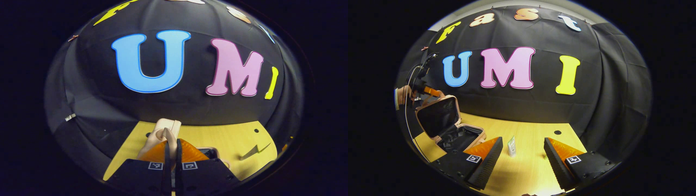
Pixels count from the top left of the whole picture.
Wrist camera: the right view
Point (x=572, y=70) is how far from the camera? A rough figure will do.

49cm.

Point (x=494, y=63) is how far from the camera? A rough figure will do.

49cm.

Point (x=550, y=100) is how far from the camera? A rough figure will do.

58cm.

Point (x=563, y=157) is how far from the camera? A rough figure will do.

7cm.

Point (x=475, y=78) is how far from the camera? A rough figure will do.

54cm.

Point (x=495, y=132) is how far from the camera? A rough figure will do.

55cm.

